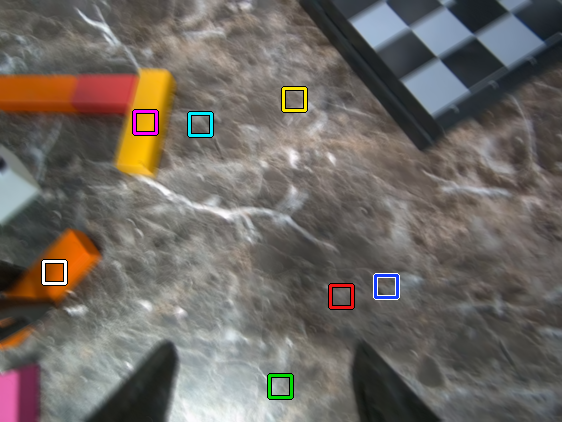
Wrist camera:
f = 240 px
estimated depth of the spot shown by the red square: 174 mm
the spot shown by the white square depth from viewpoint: 165 mm
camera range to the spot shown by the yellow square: 216 mm
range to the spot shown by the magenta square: 196 mm
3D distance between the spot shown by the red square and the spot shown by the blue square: 33 mm
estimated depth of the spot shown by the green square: 160 mm
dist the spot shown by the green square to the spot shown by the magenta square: 220 mm
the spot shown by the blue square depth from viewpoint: 176 mm
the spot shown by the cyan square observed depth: 212 mm
